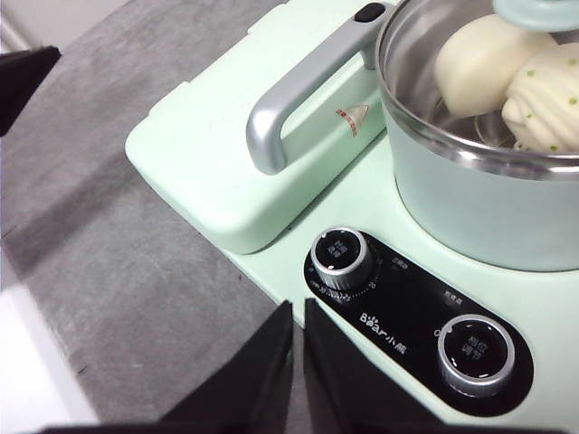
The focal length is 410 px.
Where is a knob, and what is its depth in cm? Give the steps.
Location: (340, 255)
Edge pixels: (330, 229), (353, 288)
Apparent size = sqrt((353 - 330)^2 + (288 - 229)^2) = 63 px
True size: about 3.7 cm
Distance = focal length * true size / apparent size = 410 * 3.7 / 63 = 24.1 cm
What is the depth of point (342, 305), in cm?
23.5
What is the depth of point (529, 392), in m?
0.187
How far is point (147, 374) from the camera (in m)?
0.310
